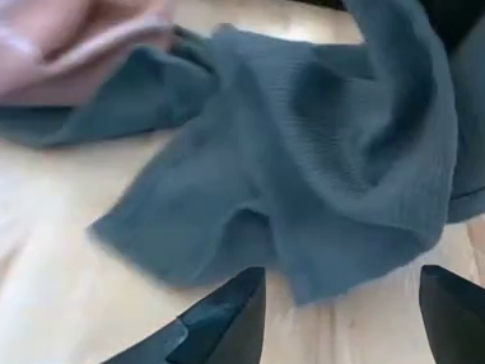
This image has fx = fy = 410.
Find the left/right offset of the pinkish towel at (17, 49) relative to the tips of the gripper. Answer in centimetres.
Looks like 17.2 cm to the left.
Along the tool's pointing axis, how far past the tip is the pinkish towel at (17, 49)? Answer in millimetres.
That'd be 152 mm.
